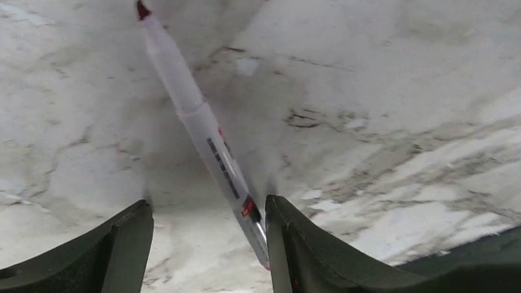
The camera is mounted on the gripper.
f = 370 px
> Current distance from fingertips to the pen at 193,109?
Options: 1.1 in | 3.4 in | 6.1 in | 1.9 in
1.9 in
